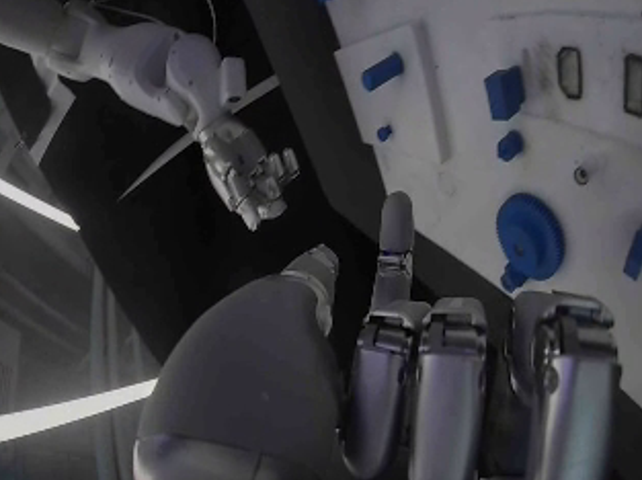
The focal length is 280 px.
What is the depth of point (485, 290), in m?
0.310
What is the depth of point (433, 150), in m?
0.249
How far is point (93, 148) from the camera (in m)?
0.745
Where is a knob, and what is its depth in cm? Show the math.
Pixel: (528, 224)
Edges: (518, 193), (543, 279)
Apparent size = √((543 − 518)² + (279 − 193)²) = 90 px
Physical size ≈ 5.9 cm
Distance from the camera = focal length × physical size ÷ apparent size = 280 × 5.9 ÷ 90 = 18.4 cm
